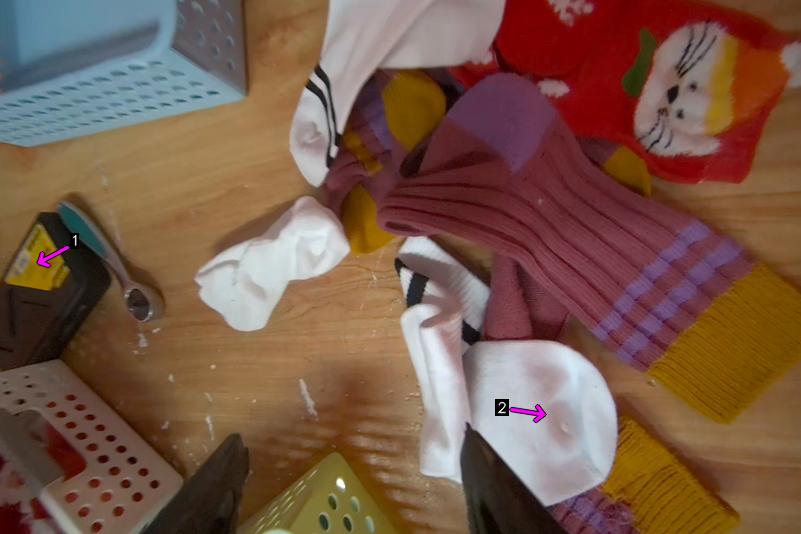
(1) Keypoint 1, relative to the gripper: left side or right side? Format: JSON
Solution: {"estimate": "left"}
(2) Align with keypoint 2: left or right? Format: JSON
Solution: {"estimate": "right"}
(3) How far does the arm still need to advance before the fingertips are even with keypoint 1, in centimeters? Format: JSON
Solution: {"estimate_cm": 20.7}
